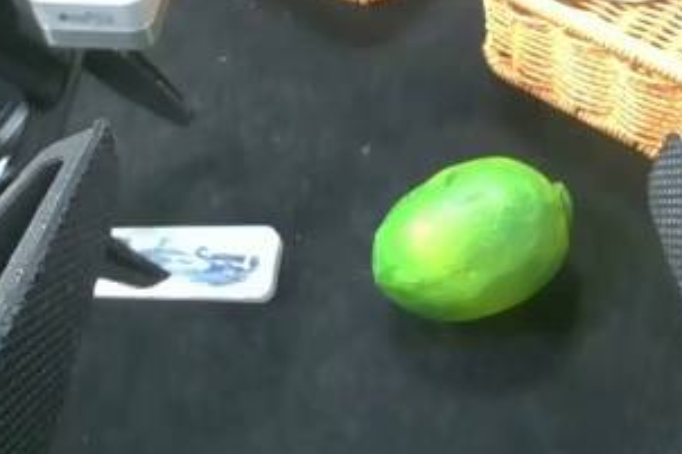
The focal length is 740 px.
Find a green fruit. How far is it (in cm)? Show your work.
Pixel: (473, 240)
Endpoints: (376, 239), (567, 239)
Size in the image = 567 - 376 = 191 px
True size ≈ 7.7 cm
Depth = focal length · true size / size in the image = 740 · 7.7 / 191 = 29.8 cm
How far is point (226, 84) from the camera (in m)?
0.441
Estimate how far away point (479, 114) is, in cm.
37.9
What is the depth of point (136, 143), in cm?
43.6
